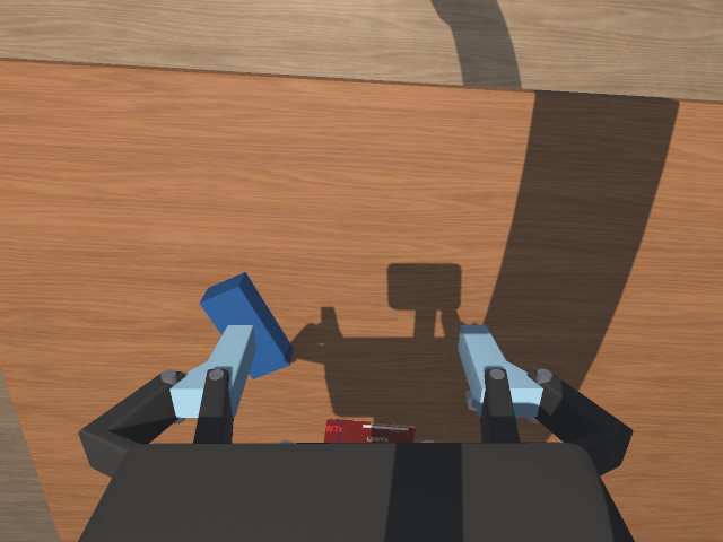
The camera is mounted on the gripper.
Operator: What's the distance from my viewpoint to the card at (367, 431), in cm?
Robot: About 46.1 centimeters from the camera.
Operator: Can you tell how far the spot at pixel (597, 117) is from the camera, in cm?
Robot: Its depth is about 33.3 centimeters.
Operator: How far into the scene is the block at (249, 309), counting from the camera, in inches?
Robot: Depth: 14.6 inches.
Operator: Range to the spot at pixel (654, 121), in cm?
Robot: About 33.5 centimeters from the camera.
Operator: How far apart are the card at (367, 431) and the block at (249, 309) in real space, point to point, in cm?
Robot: About 18.0 centimeters, straight-line.
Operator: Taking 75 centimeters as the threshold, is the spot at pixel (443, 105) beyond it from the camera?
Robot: No.
